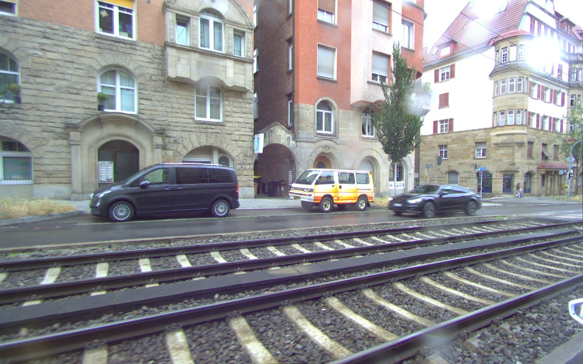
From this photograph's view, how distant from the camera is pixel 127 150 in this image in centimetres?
1406

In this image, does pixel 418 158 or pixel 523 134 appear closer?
pixel 523 134

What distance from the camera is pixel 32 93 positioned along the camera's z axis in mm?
11855

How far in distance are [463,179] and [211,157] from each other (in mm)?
32477

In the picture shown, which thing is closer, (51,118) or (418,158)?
(51,118)

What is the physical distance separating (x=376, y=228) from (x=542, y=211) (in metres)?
11.9

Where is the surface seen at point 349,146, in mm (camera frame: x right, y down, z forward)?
(3822, -2496, 20430)

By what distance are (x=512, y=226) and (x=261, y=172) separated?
16343 mm

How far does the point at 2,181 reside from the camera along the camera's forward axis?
38.8 ft

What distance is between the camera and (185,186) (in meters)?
10.4

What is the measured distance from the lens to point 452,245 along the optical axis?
685cm

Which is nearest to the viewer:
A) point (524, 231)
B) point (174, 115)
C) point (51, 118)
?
point (524, 231)

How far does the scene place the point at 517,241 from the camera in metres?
8.11

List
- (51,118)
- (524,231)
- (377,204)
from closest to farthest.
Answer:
(524,231) → (51,118) → (377,204)

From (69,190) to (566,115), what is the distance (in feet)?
145

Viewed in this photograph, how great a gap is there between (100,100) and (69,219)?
20.1 ft

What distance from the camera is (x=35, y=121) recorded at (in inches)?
468

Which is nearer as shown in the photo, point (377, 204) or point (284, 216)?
point (284, 216)

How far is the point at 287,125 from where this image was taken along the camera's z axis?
19054 mm

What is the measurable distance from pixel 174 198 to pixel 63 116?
21.7ft

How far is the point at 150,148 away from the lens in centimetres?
1409

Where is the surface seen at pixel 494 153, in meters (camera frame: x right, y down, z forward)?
(22.55, -3.35, 33.60)

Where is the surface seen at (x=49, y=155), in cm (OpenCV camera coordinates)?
(-993, -113, 1217)
